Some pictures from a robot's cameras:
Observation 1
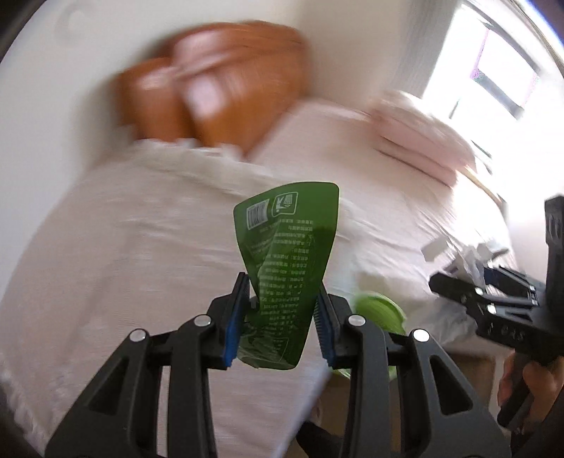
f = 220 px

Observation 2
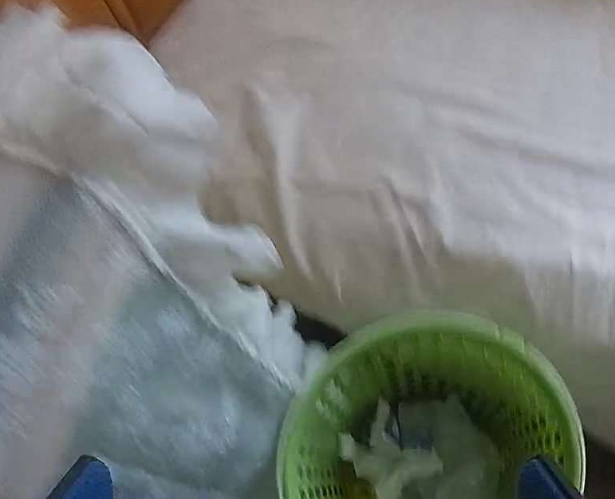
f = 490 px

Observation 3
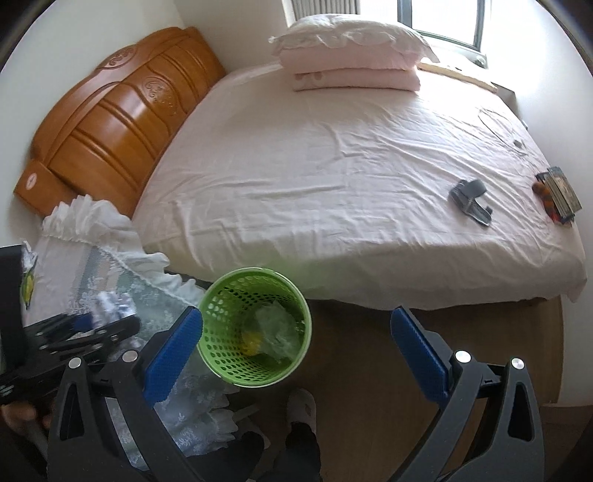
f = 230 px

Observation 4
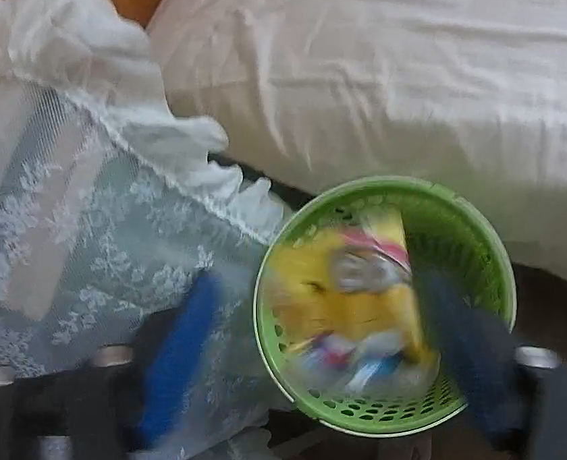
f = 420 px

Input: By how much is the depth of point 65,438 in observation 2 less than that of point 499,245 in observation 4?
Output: 13.8 cm.
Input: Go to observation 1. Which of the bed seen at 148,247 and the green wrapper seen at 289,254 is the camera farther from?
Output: The bed.
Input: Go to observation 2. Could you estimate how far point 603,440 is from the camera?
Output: 47.7 cm.
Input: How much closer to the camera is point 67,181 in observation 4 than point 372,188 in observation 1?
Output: 63.8 cm.
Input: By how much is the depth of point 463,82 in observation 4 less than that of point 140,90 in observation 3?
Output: 23.9 cm.
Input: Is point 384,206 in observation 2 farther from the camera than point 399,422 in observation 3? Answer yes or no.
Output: No.
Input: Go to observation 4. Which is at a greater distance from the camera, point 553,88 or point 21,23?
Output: Point 553,88.
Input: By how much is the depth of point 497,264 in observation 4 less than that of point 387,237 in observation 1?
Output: 39.1 cm.
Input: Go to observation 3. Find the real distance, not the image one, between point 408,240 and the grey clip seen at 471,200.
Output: 25.1 cm.
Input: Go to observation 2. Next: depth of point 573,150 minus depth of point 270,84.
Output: -12.6 cm.
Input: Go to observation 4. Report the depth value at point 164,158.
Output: 34.3 cm.
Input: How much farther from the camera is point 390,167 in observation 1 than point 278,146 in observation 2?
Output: 47.5 cm.
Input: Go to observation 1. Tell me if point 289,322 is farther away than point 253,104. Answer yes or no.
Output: No.
